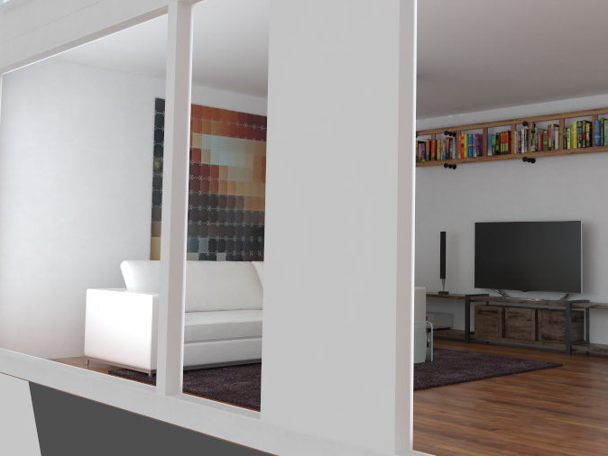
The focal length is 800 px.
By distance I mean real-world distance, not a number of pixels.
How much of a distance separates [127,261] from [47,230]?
800 millimetres

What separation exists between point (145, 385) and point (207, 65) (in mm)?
3258

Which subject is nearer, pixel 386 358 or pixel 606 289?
pixel 386 358

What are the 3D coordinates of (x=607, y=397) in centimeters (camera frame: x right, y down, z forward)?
(200, 112, 529)

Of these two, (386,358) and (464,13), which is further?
(464,13)

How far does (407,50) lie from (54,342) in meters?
4.67

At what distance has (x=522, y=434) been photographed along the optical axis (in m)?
4.17

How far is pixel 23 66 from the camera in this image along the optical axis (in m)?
5.90

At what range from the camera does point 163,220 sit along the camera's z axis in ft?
14.0

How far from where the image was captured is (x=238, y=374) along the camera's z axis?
5.89 m

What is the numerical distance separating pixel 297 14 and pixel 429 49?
281 cm

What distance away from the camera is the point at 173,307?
423cm

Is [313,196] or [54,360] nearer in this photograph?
[313,196]

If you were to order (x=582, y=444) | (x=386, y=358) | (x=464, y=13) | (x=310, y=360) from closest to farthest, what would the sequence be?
(x=386, y=358)
(x=310, y=360)
(x=582, y=444)
(x=464, y=13)

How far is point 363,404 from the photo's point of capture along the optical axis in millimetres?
3171

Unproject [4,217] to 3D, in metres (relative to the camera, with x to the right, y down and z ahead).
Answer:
(-2.39, -0.08, 6.44)

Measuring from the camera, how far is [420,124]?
938 cm

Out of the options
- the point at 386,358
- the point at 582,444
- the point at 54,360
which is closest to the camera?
the point at 386,358

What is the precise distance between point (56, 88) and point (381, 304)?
180 inches

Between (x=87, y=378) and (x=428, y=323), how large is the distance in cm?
297

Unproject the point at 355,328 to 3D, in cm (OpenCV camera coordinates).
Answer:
(21, 40, 321)

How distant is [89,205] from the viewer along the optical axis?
6943 millimetres

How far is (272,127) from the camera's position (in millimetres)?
3634
